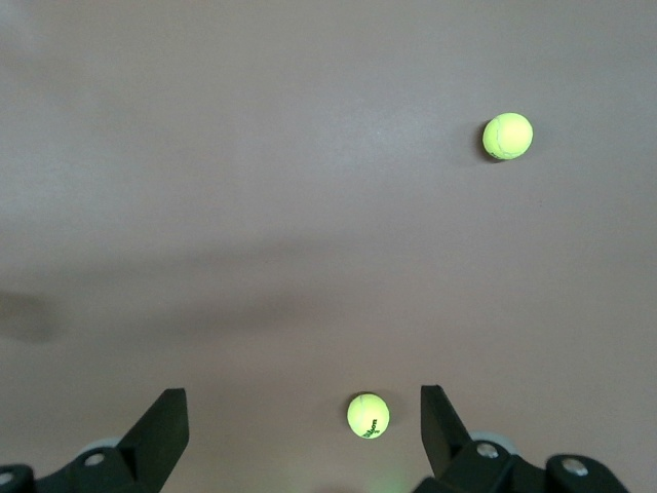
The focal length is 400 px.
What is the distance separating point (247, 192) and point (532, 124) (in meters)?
0.457

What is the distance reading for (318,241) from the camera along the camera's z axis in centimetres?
64.1

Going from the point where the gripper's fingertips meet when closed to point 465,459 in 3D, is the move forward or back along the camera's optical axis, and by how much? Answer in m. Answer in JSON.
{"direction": "back", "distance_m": 0.059}

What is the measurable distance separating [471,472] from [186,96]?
2.074 feet

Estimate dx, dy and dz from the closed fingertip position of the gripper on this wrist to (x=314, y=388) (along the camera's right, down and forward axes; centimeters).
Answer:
(-1.7, 18.3, 52.0)

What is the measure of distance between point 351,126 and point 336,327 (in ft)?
1.064

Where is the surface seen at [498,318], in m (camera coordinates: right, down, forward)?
(0.283, 0.119, 0.668)

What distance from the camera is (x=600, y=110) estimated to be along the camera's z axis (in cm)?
61.2

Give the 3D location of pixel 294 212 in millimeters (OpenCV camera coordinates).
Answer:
(-58, -57, 632)

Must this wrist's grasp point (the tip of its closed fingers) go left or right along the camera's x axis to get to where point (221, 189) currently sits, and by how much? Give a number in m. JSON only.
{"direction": "left", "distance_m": 0.162}

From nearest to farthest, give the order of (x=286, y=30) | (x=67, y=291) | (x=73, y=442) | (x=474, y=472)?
1. (x=474, y=472)
2. (x=286, y=30)
3. (x=67, y=291)
4. (x=73, y=442)

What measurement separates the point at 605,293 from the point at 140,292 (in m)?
0.776

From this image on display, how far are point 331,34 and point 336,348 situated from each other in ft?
1.626

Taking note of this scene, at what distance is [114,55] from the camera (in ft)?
1.932

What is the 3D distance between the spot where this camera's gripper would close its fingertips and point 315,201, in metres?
0.485

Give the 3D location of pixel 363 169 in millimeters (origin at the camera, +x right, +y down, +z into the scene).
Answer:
(52, -122, 623)

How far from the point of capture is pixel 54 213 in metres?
0.627

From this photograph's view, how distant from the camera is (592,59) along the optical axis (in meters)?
0.599

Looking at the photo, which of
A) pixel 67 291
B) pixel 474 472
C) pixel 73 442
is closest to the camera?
pixel 474 472

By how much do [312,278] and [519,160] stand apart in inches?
14.94

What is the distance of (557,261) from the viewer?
0.652 metres

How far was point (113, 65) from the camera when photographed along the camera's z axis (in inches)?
23.28

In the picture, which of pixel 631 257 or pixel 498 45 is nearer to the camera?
pixel 498 45

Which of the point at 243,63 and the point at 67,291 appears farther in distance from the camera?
the point at 67,291

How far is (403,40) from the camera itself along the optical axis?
0.591 metres

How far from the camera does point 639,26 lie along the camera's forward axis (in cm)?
59.2

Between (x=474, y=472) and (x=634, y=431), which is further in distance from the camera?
(x=634, y=431)
